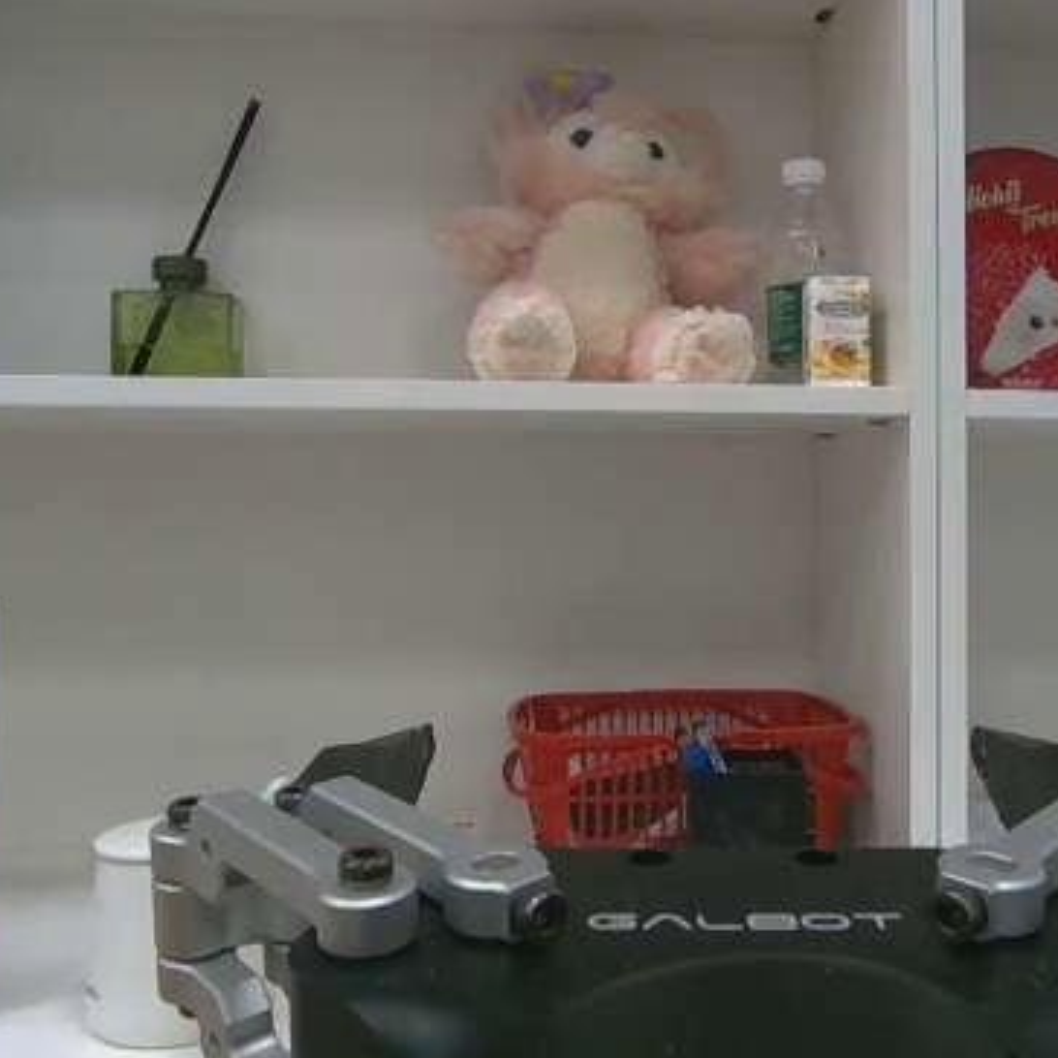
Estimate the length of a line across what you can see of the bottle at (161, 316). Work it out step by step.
Real size ~ 9.6 cm
Edges: (111, 316), (242, 316)
Size in pixels = 242 - 111 = 131 px
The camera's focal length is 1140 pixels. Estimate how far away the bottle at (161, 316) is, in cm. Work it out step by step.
Distance from the camera = focal length * real size / size in pixels = 1140 * 9.6 / 131 = 83.5 cm
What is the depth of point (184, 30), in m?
0.889
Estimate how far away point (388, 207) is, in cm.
90.7
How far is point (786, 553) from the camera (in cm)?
93.9
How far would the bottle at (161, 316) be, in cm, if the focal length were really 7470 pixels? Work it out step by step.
Distance from the camera = focal length * real size / size in pixels = 7470 * 9.6 / 131 = 547.4 cm
